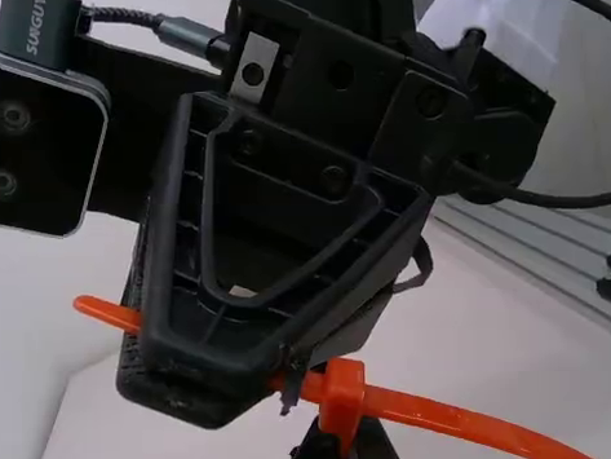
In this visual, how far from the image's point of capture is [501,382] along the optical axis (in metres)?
0.49

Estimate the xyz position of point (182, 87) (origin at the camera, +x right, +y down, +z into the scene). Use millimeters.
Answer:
(-36, -42, 154)

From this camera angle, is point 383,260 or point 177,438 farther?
point 177,438

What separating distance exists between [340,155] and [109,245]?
0.79 m

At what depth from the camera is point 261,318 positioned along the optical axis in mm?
74

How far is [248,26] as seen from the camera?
0.463 ft

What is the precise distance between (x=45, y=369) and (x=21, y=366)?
0.204 ft

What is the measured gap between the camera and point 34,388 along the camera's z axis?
0.78 meters

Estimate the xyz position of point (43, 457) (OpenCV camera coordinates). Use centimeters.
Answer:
(-35.7, 31.0, 69.6)

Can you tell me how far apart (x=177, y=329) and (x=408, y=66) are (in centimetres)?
10.2

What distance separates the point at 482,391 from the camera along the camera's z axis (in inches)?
19.11

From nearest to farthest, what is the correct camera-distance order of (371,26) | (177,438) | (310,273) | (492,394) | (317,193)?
1. (310,273)
2. (317,193)
3. (371,26)
4. (492,394)
5. (177,438)

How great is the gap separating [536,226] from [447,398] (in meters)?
0.30

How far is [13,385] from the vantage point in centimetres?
73.8

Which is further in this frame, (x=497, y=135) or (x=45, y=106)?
(x=497, y=135)

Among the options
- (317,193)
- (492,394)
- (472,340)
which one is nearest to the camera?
(317,193)

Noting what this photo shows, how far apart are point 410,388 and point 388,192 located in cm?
45.7

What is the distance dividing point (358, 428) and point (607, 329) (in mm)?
511

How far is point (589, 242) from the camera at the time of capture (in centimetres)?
58.3

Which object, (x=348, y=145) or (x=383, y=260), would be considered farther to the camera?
(x=348, y=145)

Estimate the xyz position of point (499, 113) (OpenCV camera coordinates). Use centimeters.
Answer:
(8.9, -5.3, 22.8)

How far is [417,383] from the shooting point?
0.54 metres

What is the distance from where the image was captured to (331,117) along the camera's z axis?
14.1cm
